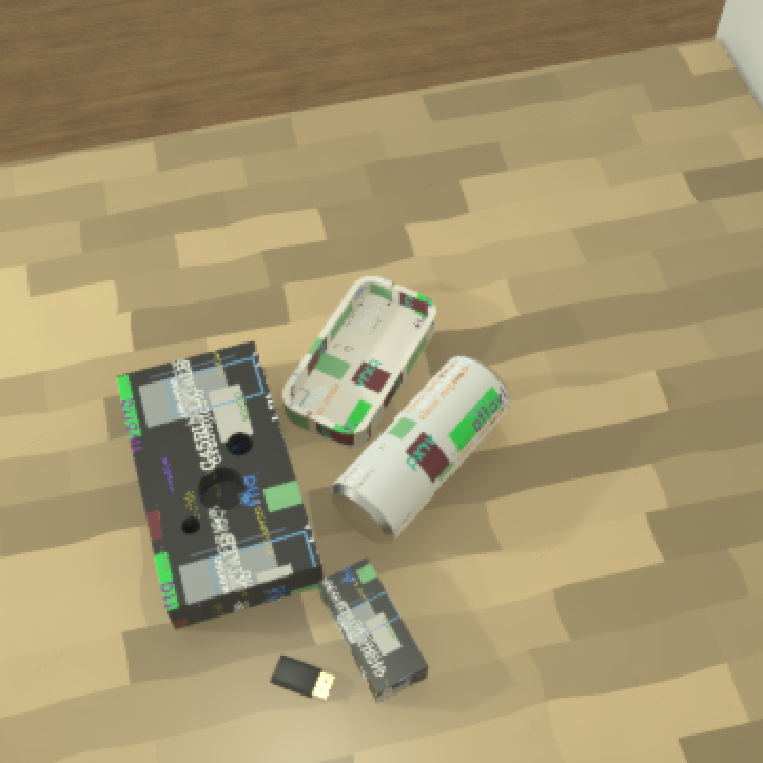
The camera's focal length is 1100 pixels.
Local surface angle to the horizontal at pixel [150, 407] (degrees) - 0 deg
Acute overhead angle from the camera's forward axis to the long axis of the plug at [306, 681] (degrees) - 69 deg
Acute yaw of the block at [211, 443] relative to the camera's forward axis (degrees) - 16 deg
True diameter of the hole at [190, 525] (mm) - 12 mm
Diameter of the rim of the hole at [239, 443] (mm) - 18 mm
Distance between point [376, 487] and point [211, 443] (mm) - 119 mm
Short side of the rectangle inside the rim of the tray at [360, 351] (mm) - 57 mm
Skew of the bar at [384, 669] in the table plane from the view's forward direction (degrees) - 27 deg
